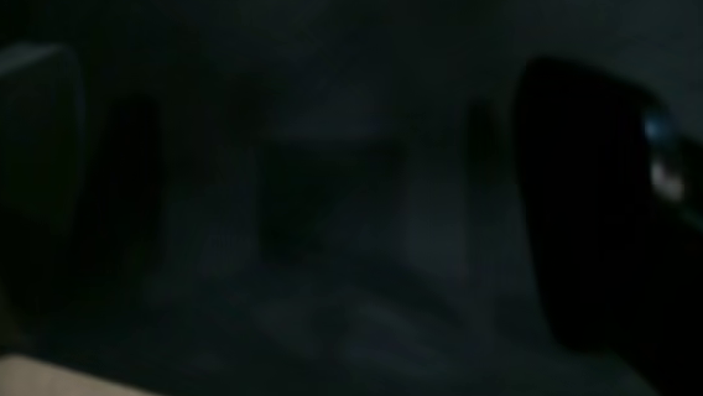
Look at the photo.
the spot at pixel (x=308, y=100) distance from viewpoint ... 16.9 cm
line length the spot at pixel (x=391, y=135) to the spot at pixel (x=411, y=113) ... 0.7 cm
the spot at pixel (x=391, y=135) distance from viewpoint ... 17.2 cm
the spot at pixel (x=321, y=163) z-depth ... 17.4 cm
viewer distance to the spot at pixel (x=499, y=155) ... 17.3 cm
